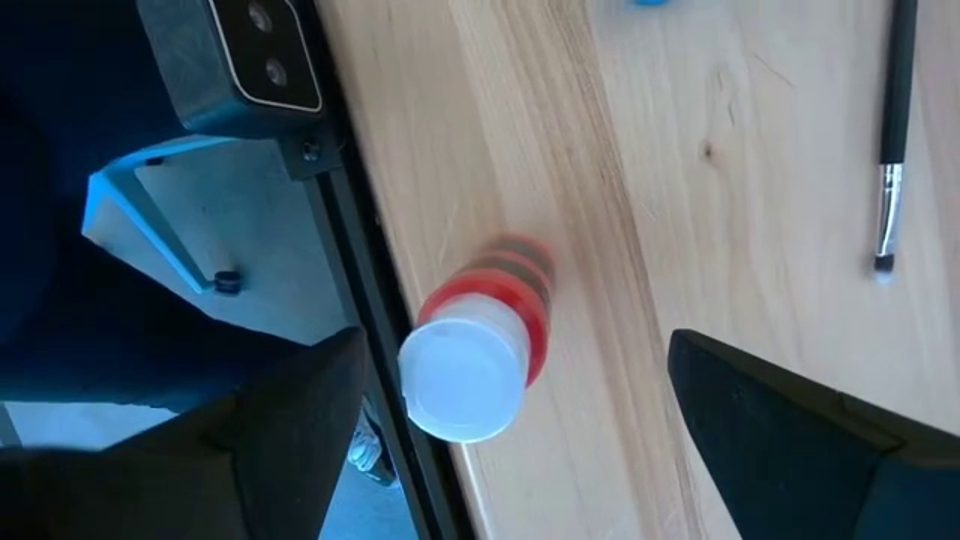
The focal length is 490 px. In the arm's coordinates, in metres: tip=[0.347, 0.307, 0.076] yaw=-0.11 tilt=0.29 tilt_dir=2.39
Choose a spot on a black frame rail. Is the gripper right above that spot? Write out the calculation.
Black frame rail: at (377, 302)
Where the gripper would land: (524, 349)
Gap right in the picture ~ -0.073 m
Gap up in the picture ~ -0.015 m (measured parallel to the ground, though from here the point appears above the landing spot)
Picture right, in the arm's axes = (cos(yaw), sin(yaw)) = (cos(-0.11), sin(-0.11)) = (0.994, -0.110)
Picture up, in the arm's axes = (-sin(yaw), cos(yaw)) = (0.110, 0.994)
Move = gap right * picture right + gap up * picture up = -0.073 * (0.994, -0.110) + (-0.015) * (0.110, 0.994) = (-0.074, -0.007) m
New position = tip + move = (0.347, 0.307) + (-0.074, -0.007) = (0.273, 0.300) m
Length of the move = sqrt((-0.074)**2 + (-0.007)**2) = 0.074 m
Lined up (within 0.02 m)? 0.074 >= 0.02, so no
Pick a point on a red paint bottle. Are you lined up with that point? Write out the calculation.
Red paint bottle: at (473, 353)
Where the gripper would land: (524, 349)
Gap right in the picture ~ -0.008 m
Gap up in the picture ~ 0.003 m
Picture right, in the arm's axes = (cos(yaw), sin(yaw)) = (cos(-0.11), sin(-0.11)) = (0.994, -0.110)
Picture up, in the arm's axes = (-sin(yaw), cos(yaw)) = (0.110, 0.994)
Move = gap right * picture right + gap up * picture up = -0.008 * (0.994, -0.110) + 0.003 * (0.110, 0.994) = (-0.008, 0.004) m
New position = tip + move = (0.347, 0.307) + (-0.008, 0.004) = (0.339, 0.311) m
Length of the move = sqrt((-0.008)**2 + 0.004**2) = 0.009 m
Lined up (within 0.02 m)? 0.009 < 0.02, so yes
